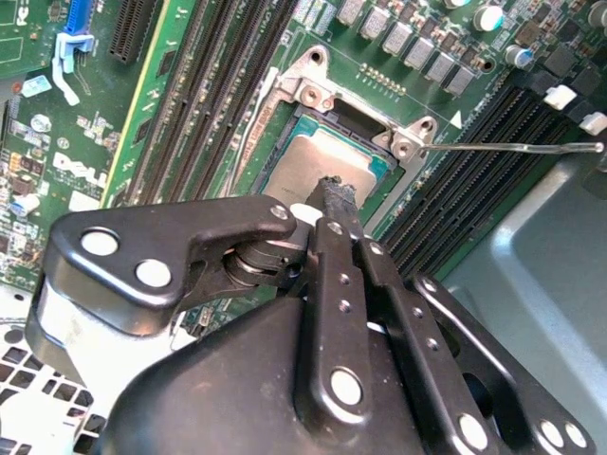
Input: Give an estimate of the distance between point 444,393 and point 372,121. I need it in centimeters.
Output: Best guess: 11.9 centimeters.
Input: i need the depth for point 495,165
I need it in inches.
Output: I'd say 6.7 inches.
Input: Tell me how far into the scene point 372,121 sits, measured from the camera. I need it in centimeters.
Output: Looks like 16.1 centimeters.
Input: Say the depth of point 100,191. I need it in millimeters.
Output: Somewhere near 182 millimeters.
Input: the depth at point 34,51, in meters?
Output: Estimated at 0.126 meters.
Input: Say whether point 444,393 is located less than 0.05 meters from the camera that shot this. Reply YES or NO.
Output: NO
